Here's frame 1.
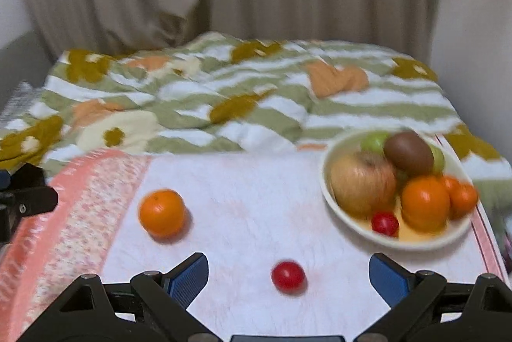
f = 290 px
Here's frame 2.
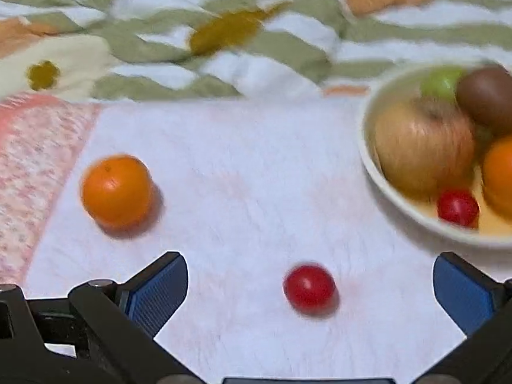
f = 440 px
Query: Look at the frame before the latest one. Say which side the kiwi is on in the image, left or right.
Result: Right
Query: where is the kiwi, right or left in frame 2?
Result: Right
